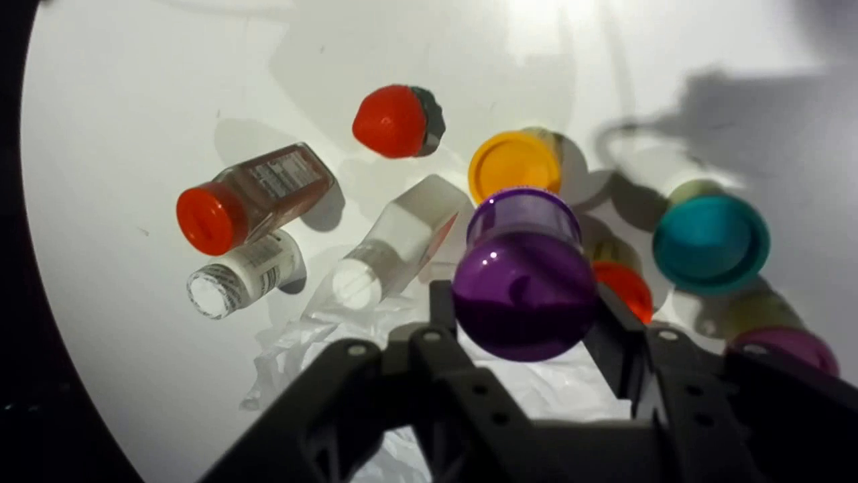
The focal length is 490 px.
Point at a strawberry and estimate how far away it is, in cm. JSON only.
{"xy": [389, 128], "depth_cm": 29.9}
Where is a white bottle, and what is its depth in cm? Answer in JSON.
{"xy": [260, 265], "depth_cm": 38.0}
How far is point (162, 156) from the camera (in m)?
0.442
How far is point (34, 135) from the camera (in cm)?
50.4
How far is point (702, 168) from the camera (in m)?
0.280
